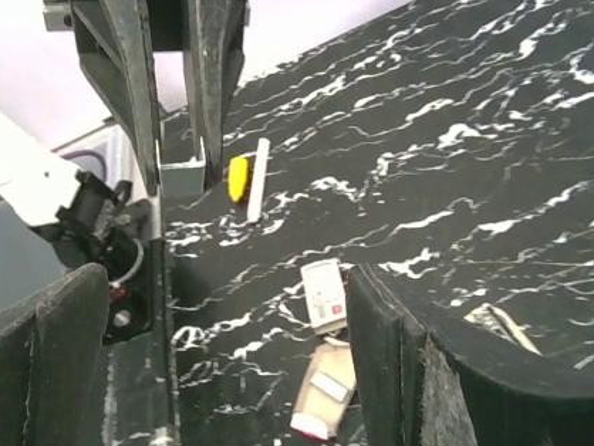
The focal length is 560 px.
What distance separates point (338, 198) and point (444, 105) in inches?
6.24

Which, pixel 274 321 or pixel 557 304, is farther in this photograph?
pixel 274 321

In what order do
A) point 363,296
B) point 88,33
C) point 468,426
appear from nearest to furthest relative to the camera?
point 468,426 < point 363,296 < point 88,33

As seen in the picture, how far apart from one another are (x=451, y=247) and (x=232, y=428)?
261 mm

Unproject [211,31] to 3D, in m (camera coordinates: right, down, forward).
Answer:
(-0.026, -0.057, 0.164)

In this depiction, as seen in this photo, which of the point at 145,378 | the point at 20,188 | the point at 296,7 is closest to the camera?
the point at 20,188

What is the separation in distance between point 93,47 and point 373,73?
550 mm

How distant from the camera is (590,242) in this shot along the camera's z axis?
487 mm

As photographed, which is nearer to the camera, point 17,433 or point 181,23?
point 17,433

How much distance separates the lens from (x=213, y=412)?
0.525m

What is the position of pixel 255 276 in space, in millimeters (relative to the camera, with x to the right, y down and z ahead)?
(-45, 56, 596)

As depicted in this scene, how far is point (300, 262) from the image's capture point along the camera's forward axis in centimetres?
58.6

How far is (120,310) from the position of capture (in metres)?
0.632

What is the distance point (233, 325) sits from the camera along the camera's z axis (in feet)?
1.872

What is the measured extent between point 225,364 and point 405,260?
20.2 centimetres

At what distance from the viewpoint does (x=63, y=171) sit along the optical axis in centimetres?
55.1

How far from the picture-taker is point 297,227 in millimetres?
612

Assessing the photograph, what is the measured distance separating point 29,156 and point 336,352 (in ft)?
1.120

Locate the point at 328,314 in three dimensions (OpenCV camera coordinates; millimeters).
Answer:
(29, 84, 518)

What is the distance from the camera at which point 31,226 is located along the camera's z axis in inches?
21.72

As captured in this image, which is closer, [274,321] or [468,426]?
[468,426]

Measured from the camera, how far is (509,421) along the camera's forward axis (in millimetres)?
64

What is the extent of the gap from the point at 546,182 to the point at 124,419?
1.543 feet
